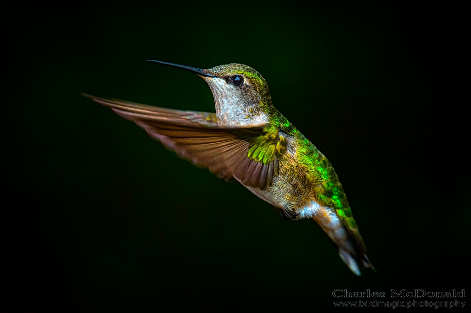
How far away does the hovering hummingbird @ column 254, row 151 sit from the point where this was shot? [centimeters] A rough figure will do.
Its depth is about 15 centimeters.

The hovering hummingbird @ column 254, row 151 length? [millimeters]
Somewhere around 81 millimeters.

